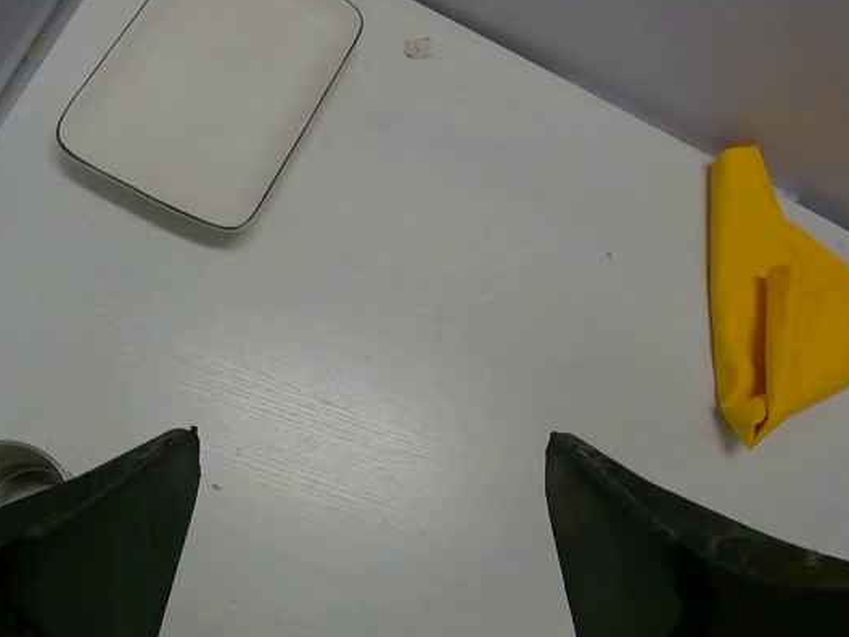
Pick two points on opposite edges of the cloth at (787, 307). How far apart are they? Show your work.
Physical size ≈ 24.6 cm
Opposite edges: (710, 175), (837, 392)
Size in the image = √((837 − 710)² + (392 − 175)²) = 251 px
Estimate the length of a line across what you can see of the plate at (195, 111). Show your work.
Physical size ≈ 16.0 cm
Opposite edges: (125, 29), (301, 132)
Size in the image = √((301 − 125)² + (132 − 29)²) = 204 px
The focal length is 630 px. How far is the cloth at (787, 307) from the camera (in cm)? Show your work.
Depth = focal length × physical size ÷ size in the image = 630 × 24.6 ÷ 251 = 61.7 cm
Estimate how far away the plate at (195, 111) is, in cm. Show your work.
Depth = focal length × physical size ÷ size in the image = 630 × 16.0 ÷ 204 = 49.4 cm
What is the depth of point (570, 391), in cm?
54.7
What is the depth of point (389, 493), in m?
0.48
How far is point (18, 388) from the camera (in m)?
0.43
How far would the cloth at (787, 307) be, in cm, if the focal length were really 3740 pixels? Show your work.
Depth = focal length × physical size ÷ size in the image = 3740 × 24.6 ÷ 251 = 366.5 cm
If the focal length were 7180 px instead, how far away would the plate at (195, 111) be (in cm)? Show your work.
Depth = focal length × physical size ÷ size in the image = 7180 × 16.0 ÷ 204 = 563.1 cm
